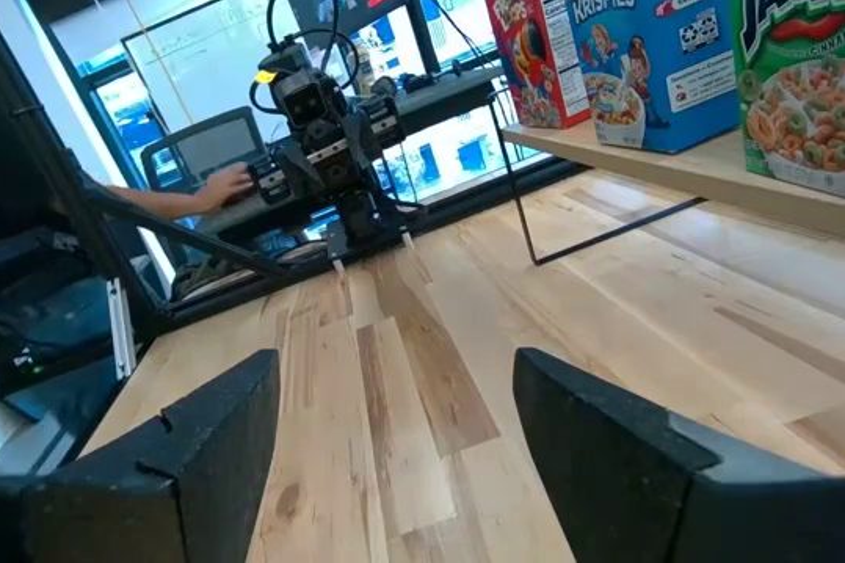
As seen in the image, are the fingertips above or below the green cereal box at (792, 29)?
In the image, the fingertips are below the green cereal box at (792, 29).

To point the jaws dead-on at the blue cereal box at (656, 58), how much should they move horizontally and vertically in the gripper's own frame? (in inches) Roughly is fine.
The sideways and vertical offset from the gripper's axis to the blue cereal box at (656, 58) is 5 in to the right and 3 in up.

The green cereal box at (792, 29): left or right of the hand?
The answer is right.

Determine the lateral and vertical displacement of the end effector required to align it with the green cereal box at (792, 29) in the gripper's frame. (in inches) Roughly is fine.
To center the green cereal box at (792, 29) on the tool axis, the gripper moves 5 in to the right and 3 in up.

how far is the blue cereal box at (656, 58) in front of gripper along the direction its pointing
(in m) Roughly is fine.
Approximately 0.17 m.

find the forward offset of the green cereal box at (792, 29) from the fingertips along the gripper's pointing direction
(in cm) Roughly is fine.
9 cm in the pointing direction.

